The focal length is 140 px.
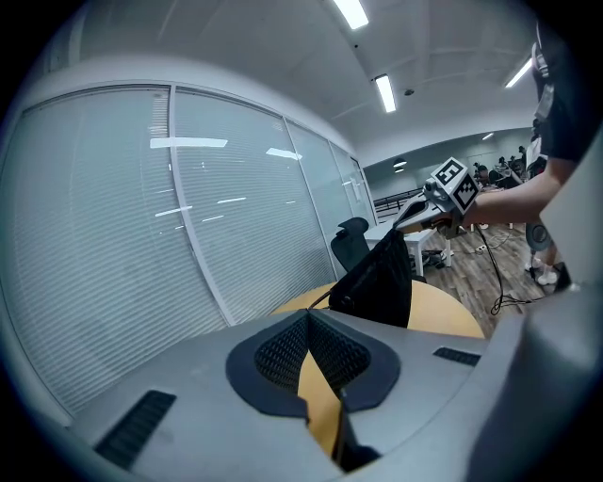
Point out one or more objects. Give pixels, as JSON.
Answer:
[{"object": "drawstring", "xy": [320, 299]}]

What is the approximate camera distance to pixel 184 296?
1.626 feet

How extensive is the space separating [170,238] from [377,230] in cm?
215.5

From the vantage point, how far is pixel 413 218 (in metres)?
0.249

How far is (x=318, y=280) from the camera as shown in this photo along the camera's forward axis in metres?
1.258

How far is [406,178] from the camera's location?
11.821ft

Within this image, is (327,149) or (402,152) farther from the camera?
(402,152)

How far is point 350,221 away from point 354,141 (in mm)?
3591

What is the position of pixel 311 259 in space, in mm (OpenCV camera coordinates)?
(72, 166, 1220)

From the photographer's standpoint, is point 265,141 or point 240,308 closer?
point 240,308

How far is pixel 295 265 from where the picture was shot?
1064 mm

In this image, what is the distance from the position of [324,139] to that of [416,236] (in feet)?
6.257

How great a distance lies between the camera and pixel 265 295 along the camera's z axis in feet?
2.702

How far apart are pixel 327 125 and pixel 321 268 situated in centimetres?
257.2

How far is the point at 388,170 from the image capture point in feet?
12.337

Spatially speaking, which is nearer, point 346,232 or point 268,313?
point 268,313

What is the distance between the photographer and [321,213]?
1.474 metres

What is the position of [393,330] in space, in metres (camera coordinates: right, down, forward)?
(0.047, 0.047, 0.059)
